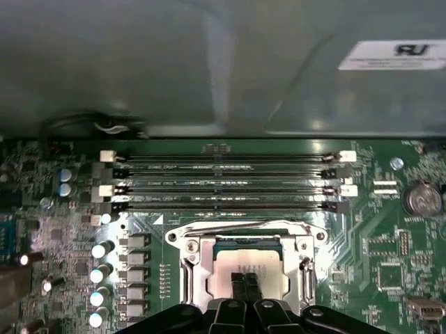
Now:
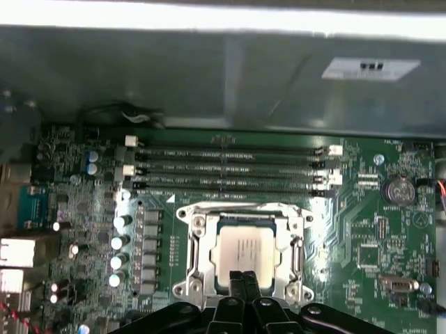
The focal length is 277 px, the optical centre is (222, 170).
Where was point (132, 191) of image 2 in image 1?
[113, 214]
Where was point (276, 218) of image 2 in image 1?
[281, 238]
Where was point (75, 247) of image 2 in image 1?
[47, 283]
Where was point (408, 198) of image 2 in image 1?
[433, 207]
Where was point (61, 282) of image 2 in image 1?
[34, 323]
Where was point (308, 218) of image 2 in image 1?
[318, 235]
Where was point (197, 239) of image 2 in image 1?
[191, 266]
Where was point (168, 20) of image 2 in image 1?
out of view
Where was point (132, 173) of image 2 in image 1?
[111, 194]
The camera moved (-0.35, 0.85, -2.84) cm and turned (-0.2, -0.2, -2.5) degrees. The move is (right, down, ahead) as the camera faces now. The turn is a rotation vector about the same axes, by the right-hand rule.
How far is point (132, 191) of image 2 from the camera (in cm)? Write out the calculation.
Same point in image 1: (113, 214)
Lens distortion: small
With the camera's turn undone = (113, 214) rotated by (0.2, 0.2, 2.5) degrees = (112, 208)
Shift in x = 112 - 132 = -20 px
Pixels from centre = 112 - 222 = -110 px
Depth = (focal length * move right - pixels from centre * move ahead) / shift = (277 * (-0.35) - (-110) * (-2.84)) / (-20) = (-96.95 - 312.4) / (-20) = -409.35 / (-20) = 20.5 cm
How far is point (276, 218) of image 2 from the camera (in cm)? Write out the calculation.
Same point in image 1: (281, 238)
Lens distortion: small
With the camera's turn undone = (281, 238) rotated by (0.2, 0.2, 2.5) degrees = (279, 240)
Shift in y = 240 - 218 = 22 px
Pixels from centre = 240 - 170 = 70 px
Depth = (focal length * move down - pixels from centre * move ahead) / shift = (277 * 0.85 - 70 * (-2.84)) / 22 = (235.45 - (-198.8)) / 22 = 434.25 / 22 = 19.7 cm
